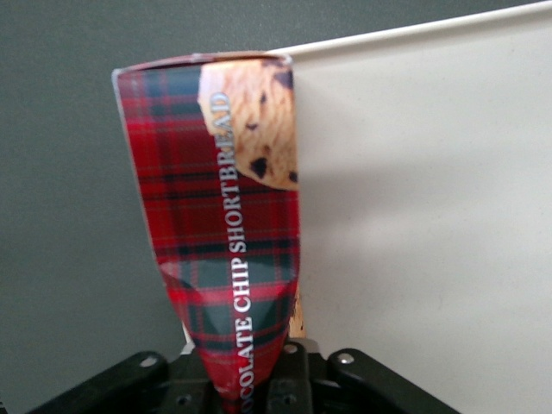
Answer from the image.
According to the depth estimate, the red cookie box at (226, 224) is 8.1 centimeters from the camera.
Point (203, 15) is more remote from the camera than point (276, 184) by 9.1 centimeters.
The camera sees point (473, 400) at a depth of 21.1 centimeters.
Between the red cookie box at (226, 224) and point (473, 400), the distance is 22.2 centimeters.
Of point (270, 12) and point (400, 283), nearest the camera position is point (270, 12).
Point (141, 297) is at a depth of 21.3 centimeters.
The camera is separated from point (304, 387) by 8.9 centimeters.
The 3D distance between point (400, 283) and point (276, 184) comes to 14.5 centimeters.
